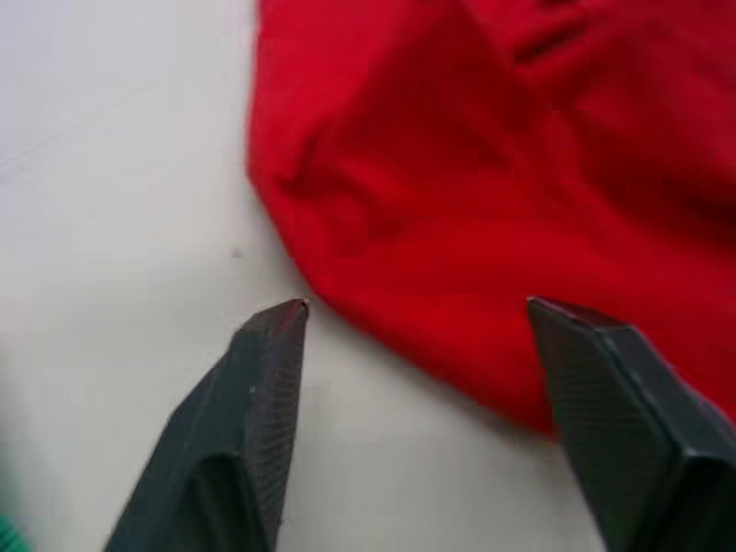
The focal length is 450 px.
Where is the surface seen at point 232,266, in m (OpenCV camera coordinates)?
(-0.044, -0.003, 0.147)

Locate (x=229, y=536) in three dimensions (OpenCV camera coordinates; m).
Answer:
(-0.019, 0.035, 0.060)

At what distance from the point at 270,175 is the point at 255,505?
0.093 metres

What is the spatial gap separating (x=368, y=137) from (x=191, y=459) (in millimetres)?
99

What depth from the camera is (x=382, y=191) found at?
0.125m

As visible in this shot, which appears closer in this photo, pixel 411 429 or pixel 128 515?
pixel 128 515

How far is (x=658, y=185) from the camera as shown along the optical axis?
0.115m

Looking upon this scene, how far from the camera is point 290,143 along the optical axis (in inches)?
5.15

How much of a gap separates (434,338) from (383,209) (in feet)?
0.132

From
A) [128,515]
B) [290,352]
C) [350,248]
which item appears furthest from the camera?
[350,248]

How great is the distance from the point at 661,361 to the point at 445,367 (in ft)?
0.141

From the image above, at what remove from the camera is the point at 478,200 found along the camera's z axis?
0.408ft

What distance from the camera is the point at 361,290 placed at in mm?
111

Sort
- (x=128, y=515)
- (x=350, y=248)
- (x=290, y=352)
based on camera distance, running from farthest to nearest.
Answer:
(x=350, y=248) → (x=290, y=352) → (x=128, y=515)

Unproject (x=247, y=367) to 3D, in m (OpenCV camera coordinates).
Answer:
(-0.018, 0.014, 0.068)

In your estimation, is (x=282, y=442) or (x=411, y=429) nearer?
(x=282, y=442)

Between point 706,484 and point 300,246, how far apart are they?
0.316 feet

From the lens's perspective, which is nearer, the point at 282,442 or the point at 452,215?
the point at 282,442

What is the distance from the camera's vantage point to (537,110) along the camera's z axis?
13.0 cm

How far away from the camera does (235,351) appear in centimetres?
7.1

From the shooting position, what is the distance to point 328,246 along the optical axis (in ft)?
0.397

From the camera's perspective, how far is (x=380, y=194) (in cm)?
12.4
